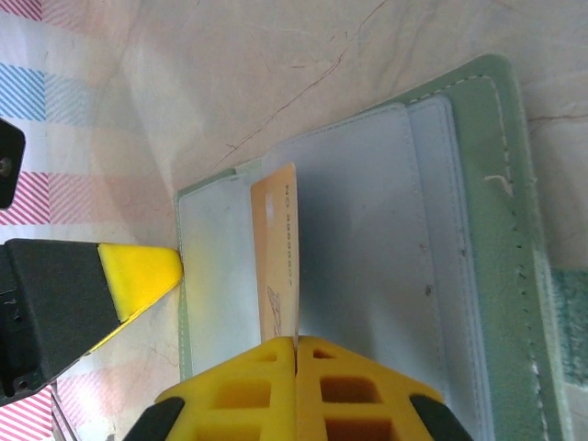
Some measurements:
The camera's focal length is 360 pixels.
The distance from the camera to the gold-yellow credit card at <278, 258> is 0.10 m.
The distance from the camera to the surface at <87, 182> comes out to 0.36 m.
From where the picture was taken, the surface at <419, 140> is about 0.09 m away.
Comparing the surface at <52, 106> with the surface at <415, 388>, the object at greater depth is the surface at <52, 106>.
